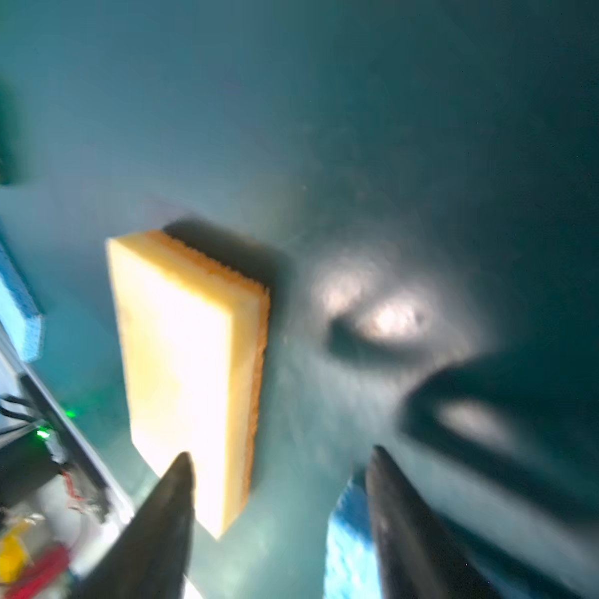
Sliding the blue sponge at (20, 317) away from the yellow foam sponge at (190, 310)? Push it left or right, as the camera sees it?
left

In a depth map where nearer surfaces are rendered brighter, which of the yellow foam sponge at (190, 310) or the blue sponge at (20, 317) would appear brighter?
the yellow foam sponge

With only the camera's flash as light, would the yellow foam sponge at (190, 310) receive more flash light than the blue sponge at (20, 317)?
yes

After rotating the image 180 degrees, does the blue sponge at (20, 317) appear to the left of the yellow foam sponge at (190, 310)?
no

